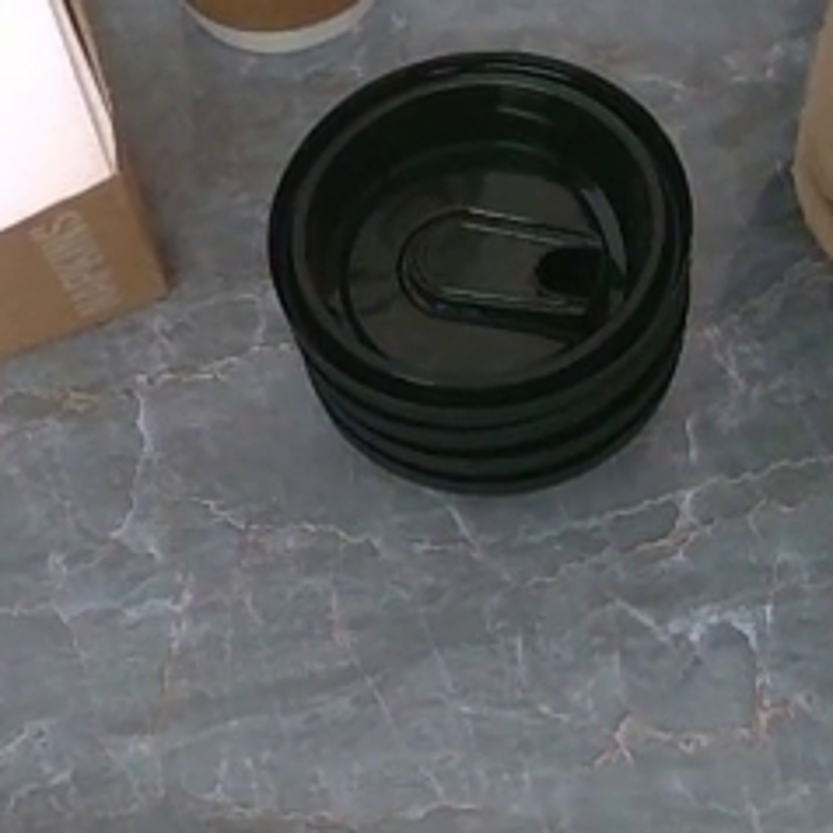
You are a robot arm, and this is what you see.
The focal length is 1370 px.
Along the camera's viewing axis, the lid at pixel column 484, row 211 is 31.4 cm out.
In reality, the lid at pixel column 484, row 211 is 8.9 cm wide.
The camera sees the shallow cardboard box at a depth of 33.9 cm.
